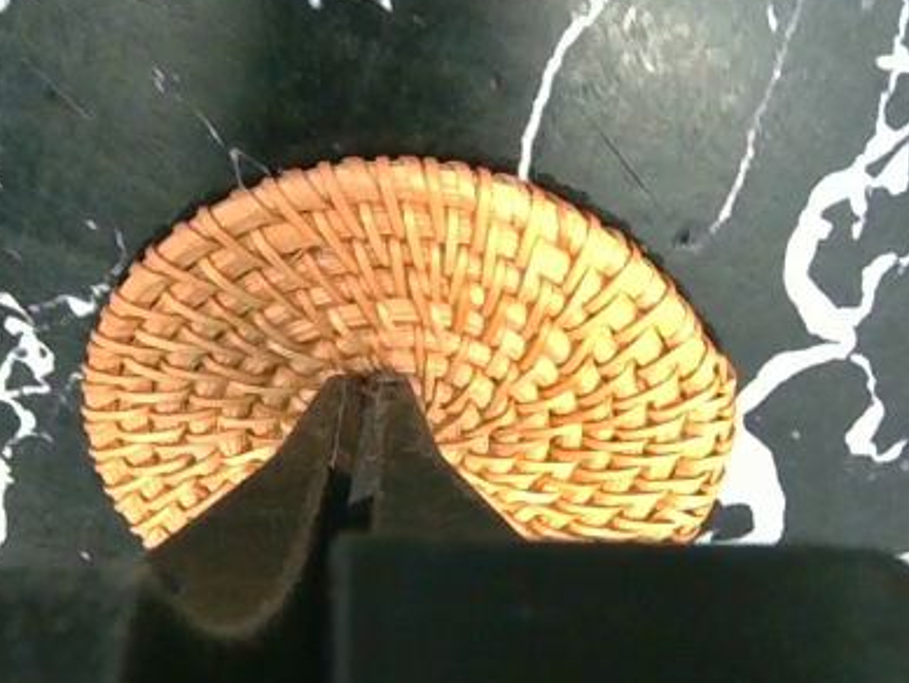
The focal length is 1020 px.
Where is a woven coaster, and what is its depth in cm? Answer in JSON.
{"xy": [417, 267], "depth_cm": 14.0}
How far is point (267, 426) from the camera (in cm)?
15.4
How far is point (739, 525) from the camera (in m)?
0.175
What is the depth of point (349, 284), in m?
0.142
